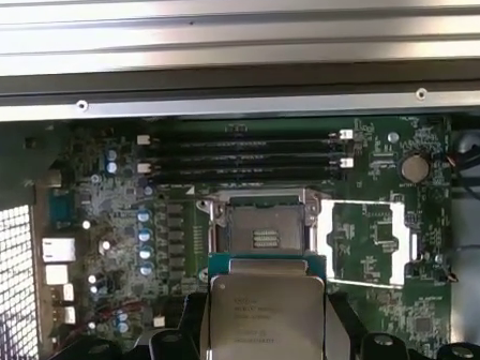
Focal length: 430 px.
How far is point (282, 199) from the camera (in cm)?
32.3
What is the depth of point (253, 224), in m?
0.323
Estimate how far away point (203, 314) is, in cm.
13.6
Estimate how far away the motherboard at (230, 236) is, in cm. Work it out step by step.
True size ~ 28.3 cm
Opposite edges: (76, 238), (449, 235)
Apparent size = sqrt((449 - 76)**2 + (238 - 235)**2) = 373 px
Distance = focal length * true size / apparent size = 430 * 28.3 / 373 = 32.6 cm
